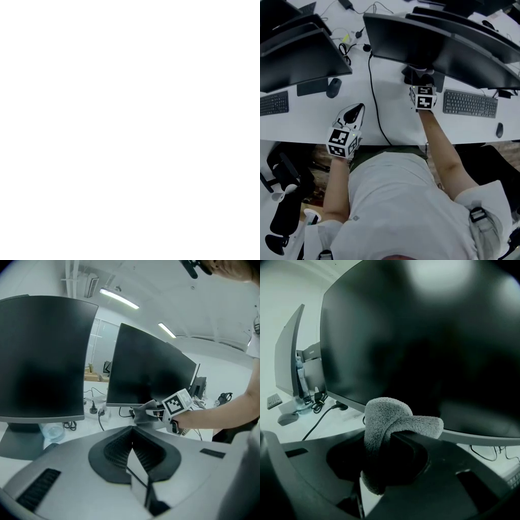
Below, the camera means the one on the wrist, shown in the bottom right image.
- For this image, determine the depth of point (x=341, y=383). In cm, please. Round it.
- 14 cm
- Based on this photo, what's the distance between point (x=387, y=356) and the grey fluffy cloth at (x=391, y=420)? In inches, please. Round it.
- 3 in
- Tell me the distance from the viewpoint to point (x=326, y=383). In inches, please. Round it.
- 7 in
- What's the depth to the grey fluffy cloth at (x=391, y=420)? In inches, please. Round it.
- 3 in
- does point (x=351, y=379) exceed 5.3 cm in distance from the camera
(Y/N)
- Y
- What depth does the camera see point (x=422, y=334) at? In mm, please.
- 69 mm
